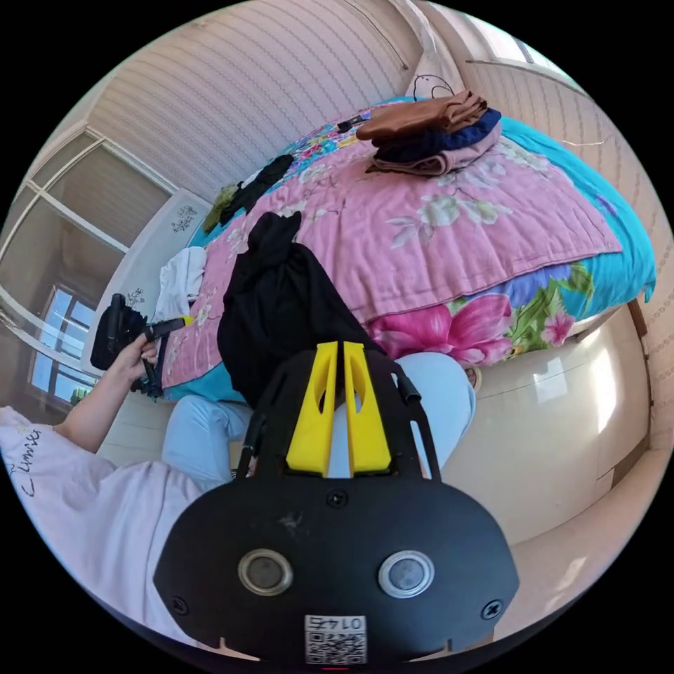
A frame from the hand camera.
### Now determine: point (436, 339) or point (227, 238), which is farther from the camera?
Point (227, 238)

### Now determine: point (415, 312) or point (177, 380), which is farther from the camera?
Point (177, 380)

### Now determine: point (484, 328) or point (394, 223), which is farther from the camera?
Point (394, 223)

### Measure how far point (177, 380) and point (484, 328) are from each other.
98.7 cm

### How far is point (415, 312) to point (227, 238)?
100.3 cm

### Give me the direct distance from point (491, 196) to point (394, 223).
21.2 cm

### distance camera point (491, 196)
24.9 cm

